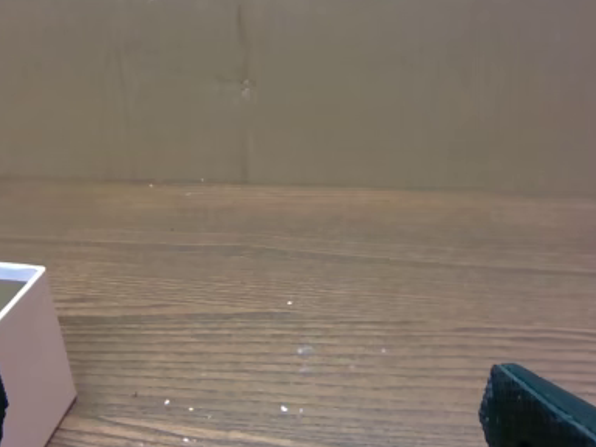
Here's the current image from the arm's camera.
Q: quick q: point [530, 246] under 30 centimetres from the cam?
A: no
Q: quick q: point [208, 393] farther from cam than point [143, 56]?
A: no
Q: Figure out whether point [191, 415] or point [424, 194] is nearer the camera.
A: point [191, 415]
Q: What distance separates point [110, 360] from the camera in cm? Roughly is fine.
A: 35 centimetres
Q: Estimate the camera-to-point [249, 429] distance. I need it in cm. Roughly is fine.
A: 31 centimetres
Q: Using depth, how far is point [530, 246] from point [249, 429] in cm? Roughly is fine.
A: 34 centimetres
